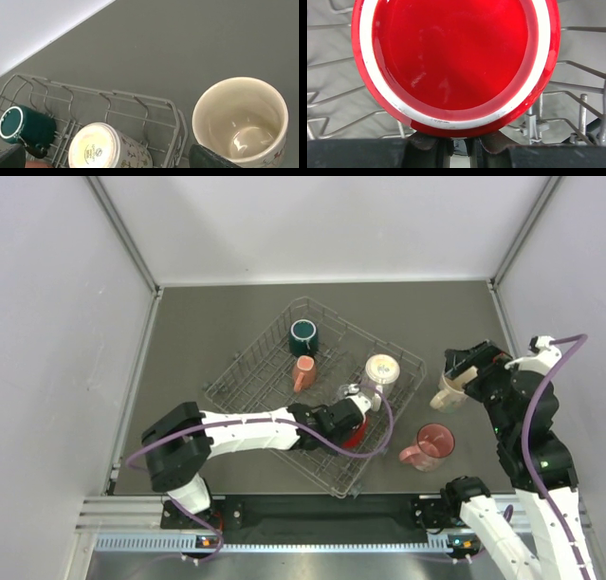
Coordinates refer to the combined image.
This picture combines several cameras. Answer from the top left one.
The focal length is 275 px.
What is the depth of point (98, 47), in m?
0.641
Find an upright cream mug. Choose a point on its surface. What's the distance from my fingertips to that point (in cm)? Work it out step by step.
Where the fingertips would meet: pixel (106, 150), depth ≈ 14.9 cm
Upright cream mug: pixel (241, 123), depth ≈ 38.4 cm
Forward = object depth − fingertip depth = 38.4 − 14.9 = 23.5 cm
Right of the fingertips ≈ 18.5 cm
Down from the fingertips ≈ -0.5 cm
Distance = √(forward² + right² + down²) = √(23.5² + 18.5² + (-0.5)²) = 29.9 cm
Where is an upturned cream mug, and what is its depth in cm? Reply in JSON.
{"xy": [106, 157], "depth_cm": 36.6}
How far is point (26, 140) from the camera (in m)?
0.556
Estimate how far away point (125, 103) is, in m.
0.539
